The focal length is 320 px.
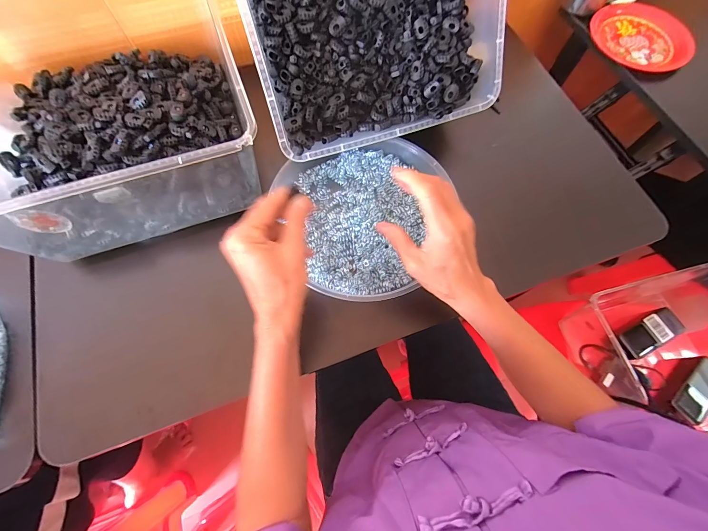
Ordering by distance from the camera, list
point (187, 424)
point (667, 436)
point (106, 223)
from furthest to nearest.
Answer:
point (187, 424)
point (106, 223)
point (667, 436)

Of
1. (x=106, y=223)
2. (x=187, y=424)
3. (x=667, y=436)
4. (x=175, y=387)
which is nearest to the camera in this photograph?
(x=667, y=436)

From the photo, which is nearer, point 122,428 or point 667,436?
point 667,436

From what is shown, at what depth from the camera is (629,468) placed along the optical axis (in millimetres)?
230

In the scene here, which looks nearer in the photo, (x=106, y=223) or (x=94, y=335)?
(x=106, y=223)

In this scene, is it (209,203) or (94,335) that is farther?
(94,335)

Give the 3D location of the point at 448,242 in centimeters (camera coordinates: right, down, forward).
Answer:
(8.3, -2.0, 28.2)

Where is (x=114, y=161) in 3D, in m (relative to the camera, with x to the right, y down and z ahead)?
(-0.265, -0.115, 0.354)

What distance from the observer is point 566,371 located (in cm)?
32.3

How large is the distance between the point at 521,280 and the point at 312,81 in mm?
611

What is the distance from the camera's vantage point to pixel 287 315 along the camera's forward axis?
262 millimetres

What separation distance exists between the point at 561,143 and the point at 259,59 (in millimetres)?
499

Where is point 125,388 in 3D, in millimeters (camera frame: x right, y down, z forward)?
(-305, 164, 429)

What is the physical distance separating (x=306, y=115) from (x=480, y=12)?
253 millimetres

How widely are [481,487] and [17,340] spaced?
1.684 ft

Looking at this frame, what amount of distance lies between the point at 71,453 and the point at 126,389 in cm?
8.9

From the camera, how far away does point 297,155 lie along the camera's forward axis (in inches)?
15.28

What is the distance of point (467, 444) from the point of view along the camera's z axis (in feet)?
0.960

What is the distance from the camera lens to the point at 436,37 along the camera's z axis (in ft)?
1.324

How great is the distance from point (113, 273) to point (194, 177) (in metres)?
0.214

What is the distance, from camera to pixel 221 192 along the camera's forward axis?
383mm

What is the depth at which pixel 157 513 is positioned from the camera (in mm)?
856

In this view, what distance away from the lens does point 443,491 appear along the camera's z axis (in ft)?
0.802
